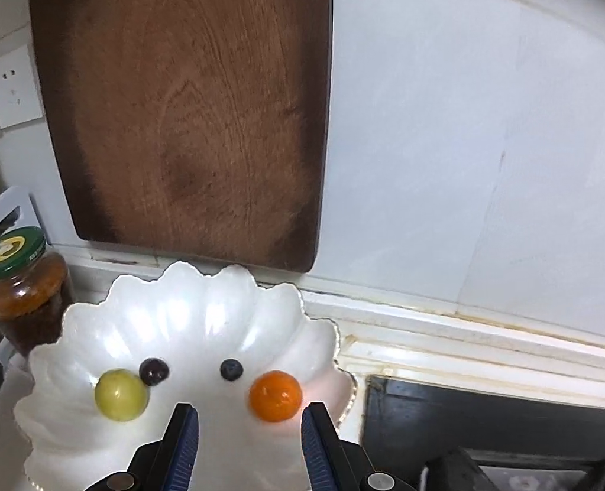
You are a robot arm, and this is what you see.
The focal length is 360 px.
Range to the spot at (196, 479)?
234 mm
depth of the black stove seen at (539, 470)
236 mm
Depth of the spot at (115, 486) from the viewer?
60 mm
